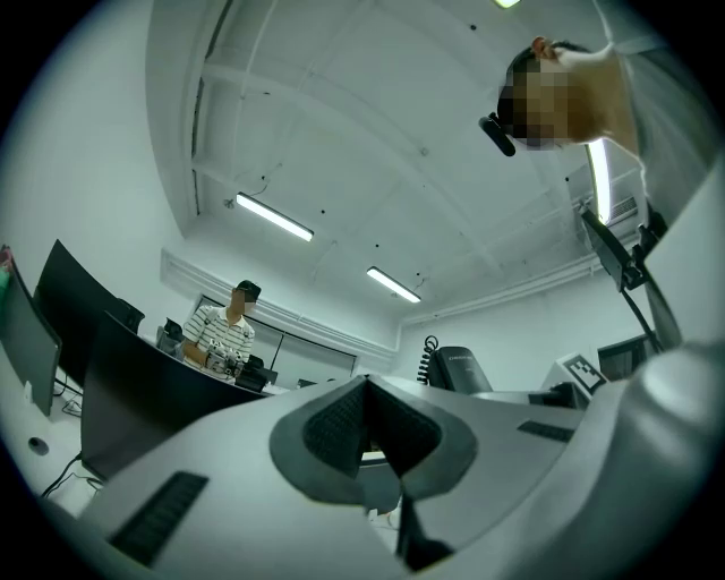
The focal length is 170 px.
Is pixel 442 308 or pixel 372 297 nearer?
pixel 442 308

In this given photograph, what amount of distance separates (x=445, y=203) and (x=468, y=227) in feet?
1.729

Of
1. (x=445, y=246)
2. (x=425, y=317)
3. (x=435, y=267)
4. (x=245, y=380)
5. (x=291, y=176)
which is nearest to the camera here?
(x=245, y=380)

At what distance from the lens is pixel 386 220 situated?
2.568 m

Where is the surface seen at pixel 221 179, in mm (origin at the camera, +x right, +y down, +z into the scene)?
(-2306, -1813, 2004)

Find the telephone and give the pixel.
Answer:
(460, 368)

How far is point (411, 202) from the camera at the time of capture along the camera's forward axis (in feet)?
7.311

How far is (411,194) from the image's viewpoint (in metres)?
2.129

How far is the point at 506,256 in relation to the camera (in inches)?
98.49

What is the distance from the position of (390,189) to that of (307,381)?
3.538 meters

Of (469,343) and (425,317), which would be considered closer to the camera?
(469,343)

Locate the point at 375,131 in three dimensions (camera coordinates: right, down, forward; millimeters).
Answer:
(134, -1783, 1504)

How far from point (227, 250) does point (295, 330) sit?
214.6cm

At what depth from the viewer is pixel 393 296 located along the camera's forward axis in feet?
13.382

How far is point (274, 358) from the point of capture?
121.41 inches

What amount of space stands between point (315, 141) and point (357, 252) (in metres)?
1.928

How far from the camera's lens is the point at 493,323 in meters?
2.800

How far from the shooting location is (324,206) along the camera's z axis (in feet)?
8.313
